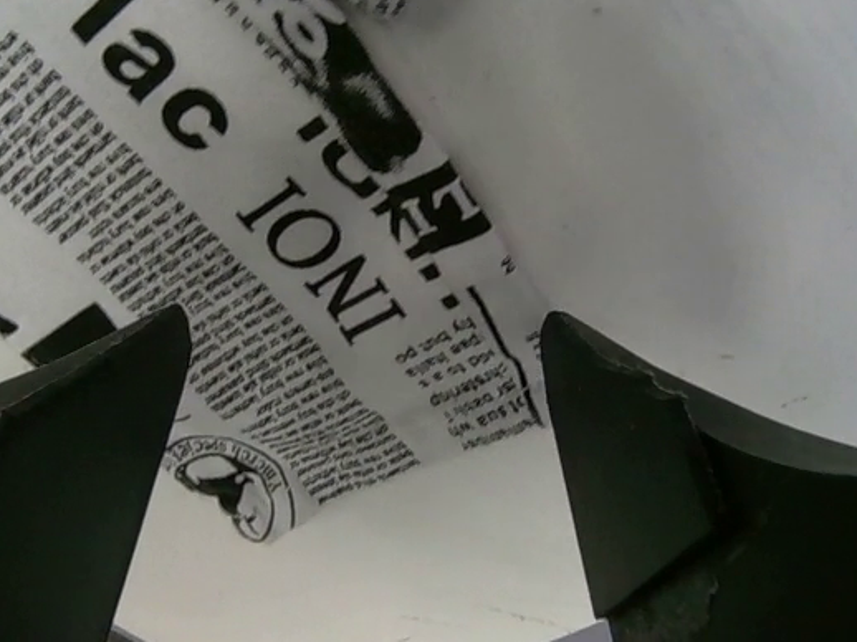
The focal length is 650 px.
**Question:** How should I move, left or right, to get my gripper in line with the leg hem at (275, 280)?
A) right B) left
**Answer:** B

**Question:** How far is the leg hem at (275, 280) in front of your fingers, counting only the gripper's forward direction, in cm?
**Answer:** 1.7 cm

